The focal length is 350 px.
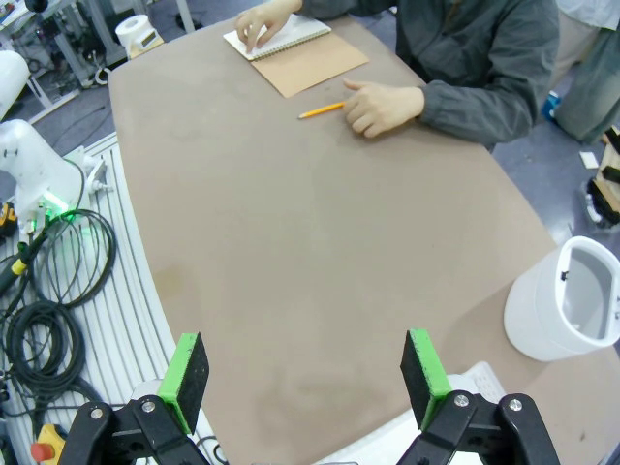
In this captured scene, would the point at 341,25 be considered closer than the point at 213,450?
No

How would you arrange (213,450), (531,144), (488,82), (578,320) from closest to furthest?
(578,320) → (213,450) → (488,82) → (531,144)

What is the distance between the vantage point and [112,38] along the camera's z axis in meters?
1.776

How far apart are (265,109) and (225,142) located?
0.328ft

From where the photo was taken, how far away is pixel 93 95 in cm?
191.1

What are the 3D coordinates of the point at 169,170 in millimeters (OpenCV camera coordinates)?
(-242, -122, 560)

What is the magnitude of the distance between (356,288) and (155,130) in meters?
0.467

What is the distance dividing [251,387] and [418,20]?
772mm

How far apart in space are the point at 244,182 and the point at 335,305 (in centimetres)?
23.9

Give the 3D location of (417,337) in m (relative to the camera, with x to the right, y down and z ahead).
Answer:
(0.039, 0.035, 0.122)

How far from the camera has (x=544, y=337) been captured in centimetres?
35.1

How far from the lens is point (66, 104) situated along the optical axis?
6.305ft

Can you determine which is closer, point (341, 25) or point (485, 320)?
point (485, 320)

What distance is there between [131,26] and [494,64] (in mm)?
1957

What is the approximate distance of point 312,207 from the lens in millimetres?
524

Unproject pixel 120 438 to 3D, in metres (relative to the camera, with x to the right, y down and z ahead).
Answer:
(-0.055, 0.057, 0.081)

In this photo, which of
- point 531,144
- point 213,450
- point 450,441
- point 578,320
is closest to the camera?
point 450,441

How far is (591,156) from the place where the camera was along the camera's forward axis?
5.394ft

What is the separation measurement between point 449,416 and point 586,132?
2321 mm

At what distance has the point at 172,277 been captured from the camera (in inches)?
19.09

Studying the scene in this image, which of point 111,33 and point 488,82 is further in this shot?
point 111,33

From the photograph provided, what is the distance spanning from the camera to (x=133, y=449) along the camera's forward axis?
8.5cm

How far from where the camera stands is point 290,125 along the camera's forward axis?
589 mm
